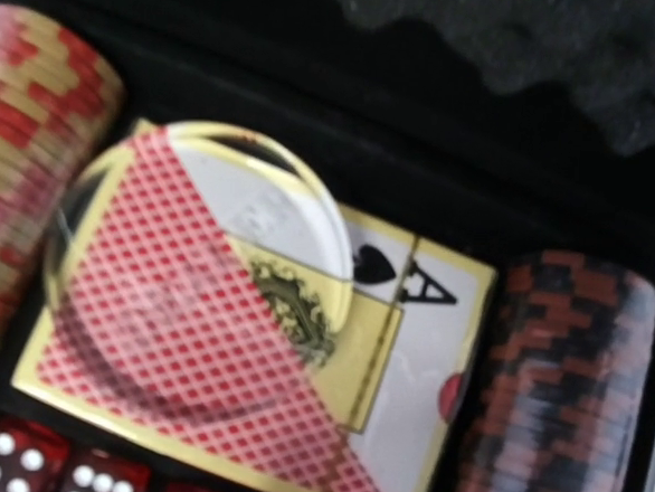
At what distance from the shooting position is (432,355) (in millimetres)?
125

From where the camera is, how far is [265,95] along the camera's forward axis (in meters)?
0.119

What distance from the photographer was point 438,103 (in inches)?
4.87

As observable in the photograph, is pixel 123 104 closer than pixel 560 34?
No

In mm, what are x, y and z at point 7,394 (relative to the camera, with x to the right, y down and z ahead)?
(-67, 31, 108)

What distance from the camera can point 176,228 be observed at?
11.9cm

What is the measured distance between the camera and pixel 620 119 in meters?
0.118

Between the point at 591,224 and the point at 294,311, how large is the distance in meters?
0.073

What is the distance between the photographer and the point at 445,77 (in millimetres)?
123

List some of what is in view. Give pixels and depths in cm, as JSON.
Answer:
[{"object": "card deck", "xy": [418, 395], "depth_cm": 12.2}]

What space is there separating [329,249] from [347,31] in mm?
48

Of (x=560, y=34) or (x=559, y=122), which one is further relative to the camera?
(x=559, y=122)

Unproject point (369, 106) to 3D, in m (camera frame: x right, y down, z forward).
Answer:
(0.009, -0.030, 0.123)

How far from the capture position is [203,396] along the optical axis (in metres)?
0.113

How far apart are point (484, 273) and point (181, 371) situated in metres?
0.072

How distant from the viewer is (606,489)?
0.108m
